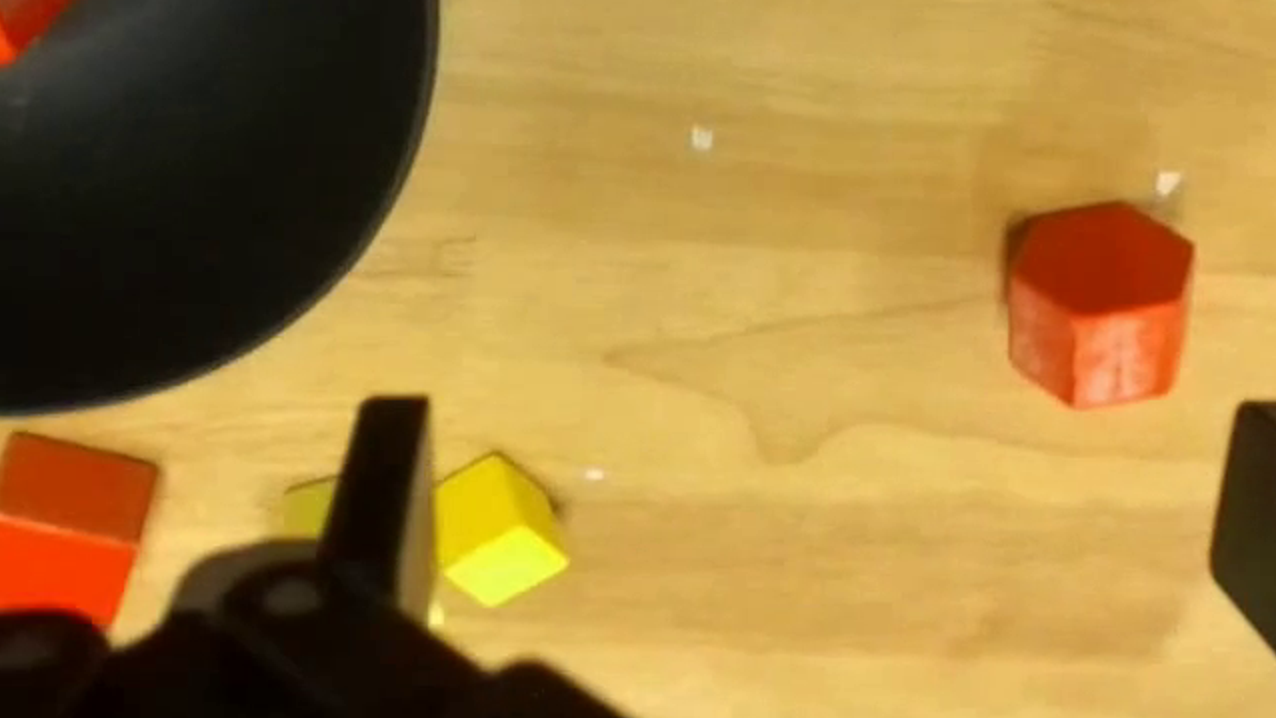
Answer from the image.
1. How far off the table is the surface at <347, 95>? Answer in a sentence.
It's 42 millimetres up.
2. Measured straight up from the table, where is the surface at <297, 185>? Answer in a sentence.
Its height is 45 millimetres.
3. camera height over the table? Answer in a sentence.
It's 258 millimetres up.
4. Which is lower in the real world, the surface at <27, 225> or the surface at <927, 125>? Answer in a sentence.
The surface at <927, 125> is lower.
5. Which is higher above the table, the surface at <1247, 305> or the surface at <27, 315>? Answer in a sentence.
The surface at <27, 315> is higher.
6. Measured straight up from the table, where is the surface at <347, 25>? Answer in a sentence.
Its height is 33 millimetres.
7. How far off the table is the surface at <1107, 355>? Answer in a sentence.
Its height is 37 millimetres.
